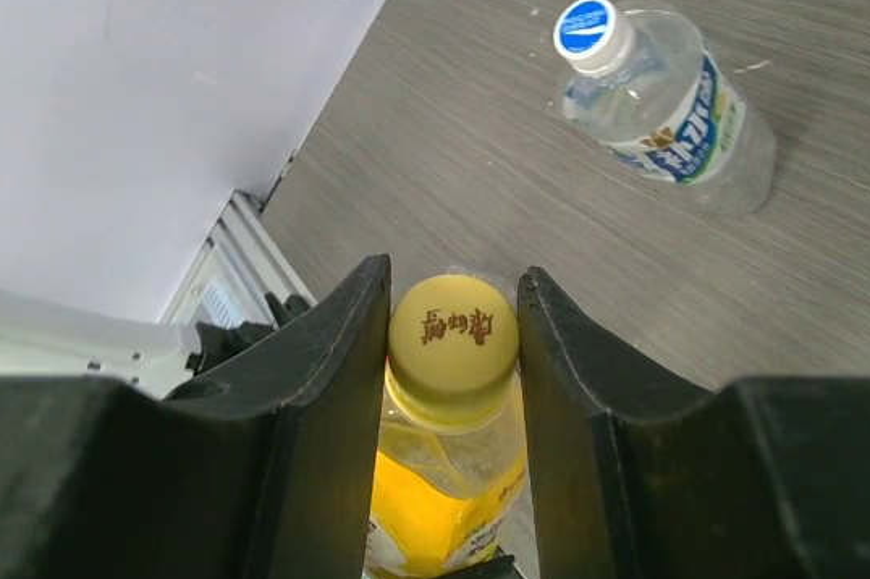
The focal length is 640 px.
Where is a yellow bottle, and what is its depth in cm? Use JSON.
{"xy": [450, 476], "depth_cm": 15.8}
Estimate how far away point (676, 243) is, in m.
0.424
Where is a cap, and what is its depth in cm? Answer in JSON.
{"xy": [453, 338], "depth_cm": 13.3}
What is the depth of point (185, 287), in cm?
81.5
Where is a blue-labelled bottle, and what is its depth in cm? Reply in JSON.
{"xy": [647, 91], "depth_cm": 28.4}
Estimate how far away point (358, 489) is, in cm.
10.4
